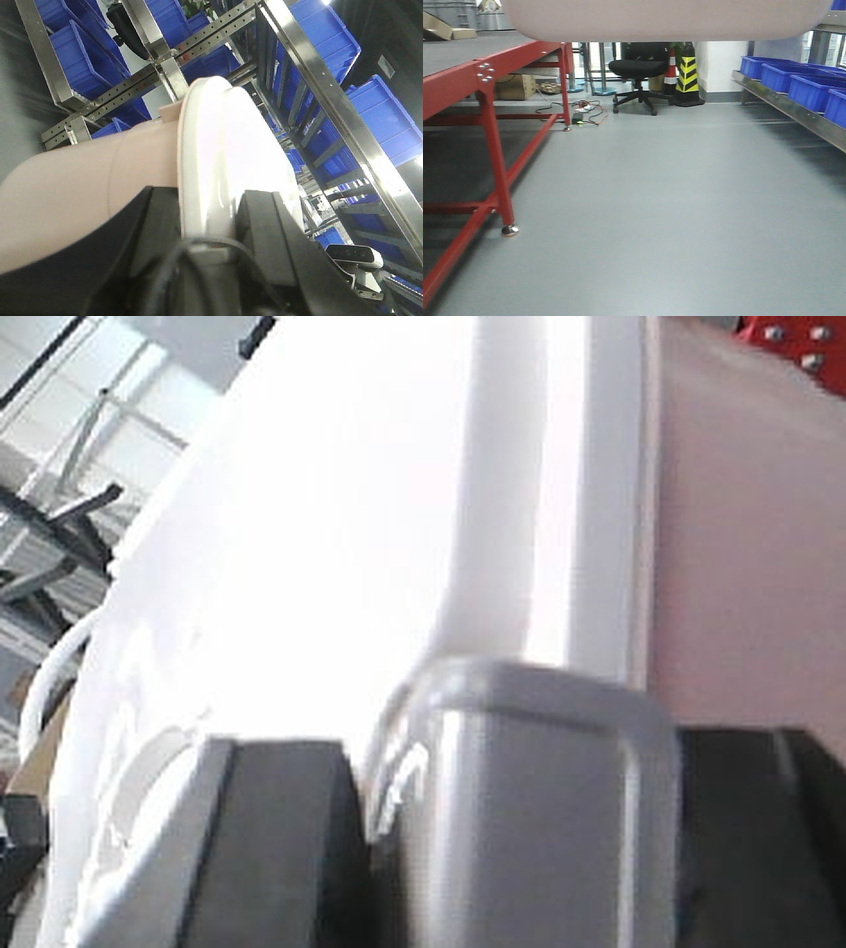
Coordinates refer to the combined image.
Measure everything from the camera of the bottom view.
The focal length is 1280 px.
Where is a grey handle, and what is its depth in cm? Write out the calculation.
Position in the image: (533, 912)
Edges: (378, 902), (672, 907)
Size in the image = √((672 - 378)² + (907 - 902)²) = 294 px
Real size ≈ 2.2 cm
Depth = focal length × real size / size in the image = 1280 × 2.2 / 294 = 9.6 cm
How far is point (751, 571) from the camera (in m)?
0.145
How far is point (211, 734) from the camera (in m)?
0.203
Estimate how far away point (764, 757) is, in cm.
9.8
